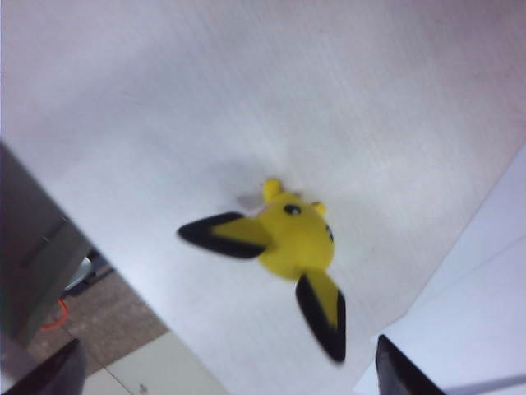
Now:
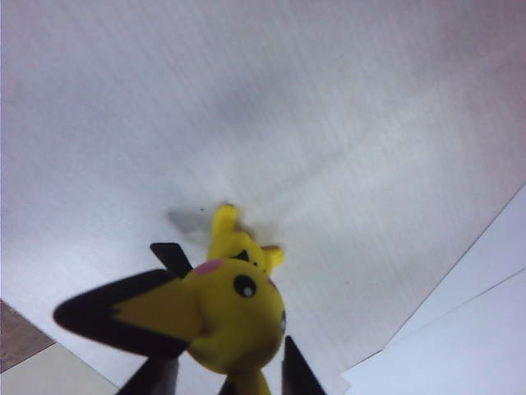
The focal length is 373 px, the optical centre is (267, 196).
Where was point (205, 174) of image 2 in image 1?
[265, 156]
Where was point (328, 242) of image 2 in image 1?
[356, 213]
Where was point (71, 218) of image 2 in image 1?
[168, 189]
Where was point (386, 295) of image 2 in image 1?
[405, 262]
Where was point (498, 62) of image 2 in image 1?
[477, 71]
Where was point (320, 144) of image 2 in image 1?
[349, 133]
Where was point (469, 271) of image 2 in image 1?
[474, 242]
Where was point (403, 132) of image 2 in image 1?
[411, 123]
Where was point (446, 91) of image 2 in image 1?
[440, 93]
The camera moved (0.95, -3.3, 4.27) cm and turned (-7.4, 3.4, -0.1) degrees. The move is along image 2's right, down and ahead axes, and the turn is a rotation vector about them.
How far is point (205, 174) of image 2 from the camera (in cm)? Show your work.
Same point in image 1: (265, 156)
Lens distortion: small
Corrected for the turn = (265, 156) rotated by (7.4, -3.4, 0.1) degrees = (243, 106)
Parallax in y = 106 - 174 = -68 px
Pixels from centre = 106 - 196 = -90 px
Depth = (focal length × move down - pixels from centre × move ahead) / parallax = (373 × (-3.3) - (-90) × 4.27) / (-68) = (-1230.9 - (-384.3)) / (-68) = -846.6 / (-68) = 12.5 cm
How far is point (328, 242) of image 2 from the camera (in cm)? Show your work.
Same point in image 1: (356, 213)
Lens distortion: small
Corrected for the turn = (356, 213) rotated by (7.4, -3.4, 0.1) degrees = (333, 165)
Parallax in y = 165 - 242 = -77 px
Pixels from centre = 165 - 196 = -31 px
Depth = (focal length × move down - pixels from centre × move ahead) / parallax = (373 × (-3.3) - (-31) × 4.27) / (-77) = (-1230.9 - (-132.37)) / (-77) = -1098.53 / (-77) = 14.3 cm
